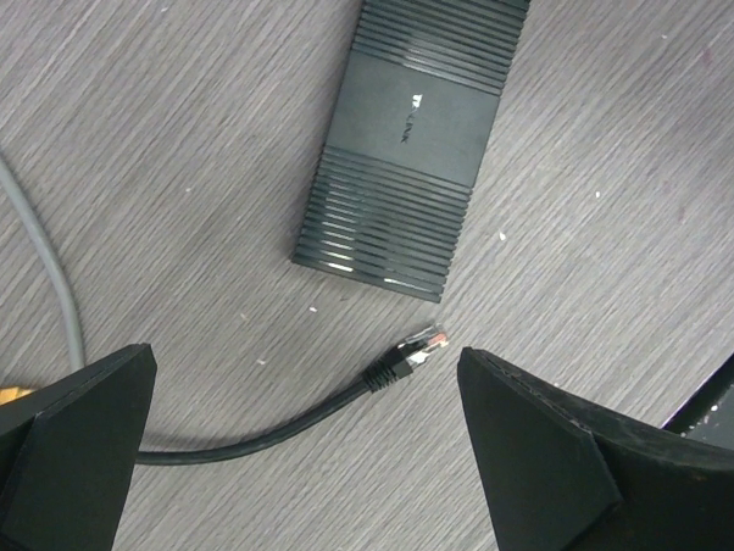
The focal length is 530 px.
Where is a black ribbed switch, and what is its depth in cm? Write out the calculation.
Pixel: (434, 48)
Opposite edges: (335, 110), (483, 152)
Apparent span = √((483 - 335)² + (152 - 110)²) = 154 px
Real span ≈ 6.3 cm
Distance = focal length · real span / apparent span = 530 · 6.3 / 154 = 21.7 cm
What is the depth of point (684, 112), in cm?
24.5
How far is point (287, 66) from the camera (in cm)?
23.4
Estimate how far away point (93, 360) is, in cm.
24.4
